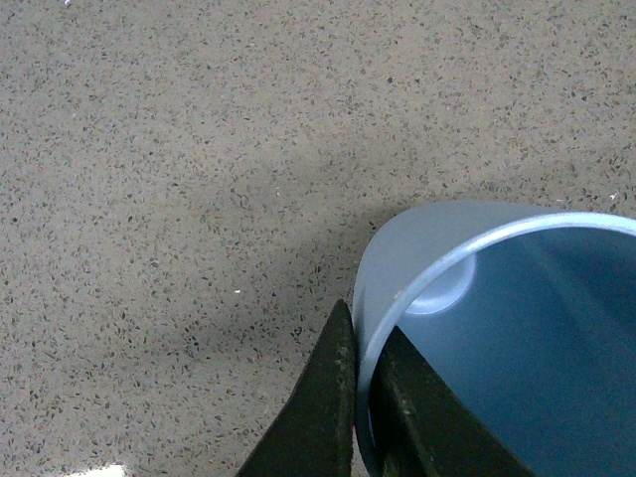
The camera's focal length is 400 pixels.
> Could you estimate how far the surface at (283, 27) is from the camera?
8.8 inches
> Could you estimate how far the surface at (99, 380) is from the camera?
7.6 inches
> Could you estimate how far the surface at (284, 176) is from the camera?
8.1 inches
